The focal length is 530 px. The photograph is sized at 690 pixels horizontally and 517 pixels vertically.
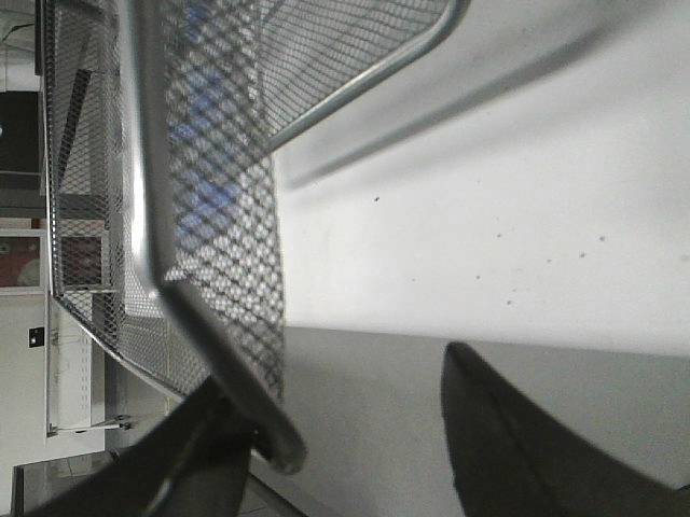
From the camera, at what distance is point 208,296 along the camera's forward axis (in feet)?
0.405

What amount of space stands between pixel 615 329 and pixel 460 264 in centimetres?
5.5

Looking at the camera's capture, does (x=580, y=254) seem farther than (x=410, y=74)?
No

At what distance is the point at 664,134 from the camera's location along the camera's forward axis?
129mm

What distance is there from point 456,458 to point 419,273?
0.340 ft

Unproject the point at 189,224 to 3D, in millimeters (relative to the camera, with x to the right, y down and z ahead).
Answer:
(-32, -5, 113)

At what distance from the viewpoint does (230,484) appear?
0.094m

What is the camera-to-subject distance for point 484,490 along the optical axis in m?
0.090

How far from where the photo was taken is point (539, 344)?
16.4 cm

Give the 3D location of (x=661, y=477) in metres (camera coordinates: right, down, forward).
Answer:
(0.083, 0.060, 0.139)

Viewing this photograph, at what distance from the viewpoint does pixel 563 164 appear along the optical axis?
151 mm

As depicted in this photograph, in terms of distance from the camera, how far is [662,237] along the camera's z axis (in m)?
0.130

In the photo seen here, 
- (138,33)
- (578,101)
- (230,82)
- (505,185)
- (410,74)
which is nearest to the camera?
(138,33)

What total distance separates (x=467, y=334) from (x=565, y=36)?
10.0 cm

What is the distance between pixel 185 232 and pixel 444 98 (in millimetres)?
115

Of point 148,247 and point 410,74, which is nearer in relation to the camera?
point 148,247

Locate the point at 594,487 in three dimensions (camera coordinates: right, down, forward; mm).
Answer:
(30, 29, 63)

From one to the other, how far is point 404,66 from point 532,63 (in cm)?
5.9

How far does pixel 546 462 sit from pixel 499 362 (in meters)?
0.111

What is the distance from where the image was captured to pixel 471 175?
0.589 feet

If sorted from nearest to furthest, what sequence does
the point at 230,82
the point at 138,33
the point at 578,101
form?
the point at 138,33 → the point at 230,82 → the point at 578,101

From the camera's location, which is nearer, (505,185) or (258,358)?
(258,358)

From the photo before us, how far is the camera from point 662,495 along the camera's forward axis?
6.1cm
